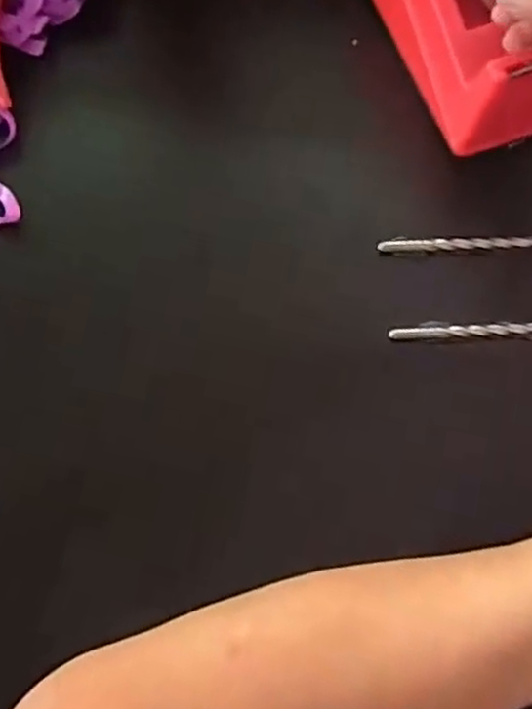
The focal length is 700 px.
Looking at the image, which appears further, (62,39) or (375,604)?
(62,39)

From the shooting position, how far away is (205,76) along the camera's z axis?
555mm

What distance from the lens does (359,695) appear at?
0.28m

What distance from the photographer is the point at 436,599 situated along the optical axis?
288mm

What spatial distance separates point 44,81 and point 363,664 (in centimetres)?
42.8

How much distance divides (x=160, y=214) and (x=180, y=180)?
0.04m

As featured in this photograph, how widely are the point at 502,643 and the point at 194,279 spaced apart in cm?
43.6

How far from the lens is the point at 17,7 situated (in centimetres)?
40.9

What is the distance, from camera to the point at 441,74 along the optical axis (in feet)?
1.23

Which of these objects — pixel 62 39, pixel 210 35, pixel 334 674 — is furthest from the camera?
pixel 210 35

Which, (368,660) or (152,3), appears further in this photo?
(152,3)

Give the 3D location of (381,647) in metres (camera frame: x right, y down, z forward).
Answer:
(0.043, 0.110, 0.278)

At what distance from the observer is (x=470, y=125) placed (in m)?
0.37

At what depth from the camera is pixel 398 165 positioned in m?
0.45

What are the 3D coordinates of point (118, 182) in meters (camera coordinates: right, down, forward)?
(-0.126, -0.147, 0.580)

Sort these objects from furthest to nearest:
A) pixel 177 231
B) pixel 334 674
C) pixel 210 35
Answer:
1. pixel 177 231
2. pixel 210 35
3. pixel 334 674

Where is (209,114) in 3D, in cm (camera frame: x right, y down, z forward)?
(-4.8, -20.6, 57.9)

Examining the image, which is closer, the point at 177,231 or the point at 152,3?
the point at 152,3

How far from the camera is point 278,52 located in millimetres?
553

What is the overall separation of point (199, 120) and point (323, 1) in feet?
0.45

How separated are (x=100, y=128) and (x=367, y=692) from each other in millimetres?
443

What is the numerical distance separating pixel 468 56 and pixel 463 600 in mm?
265

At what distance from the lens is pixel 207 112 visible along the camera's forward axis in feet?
1.89
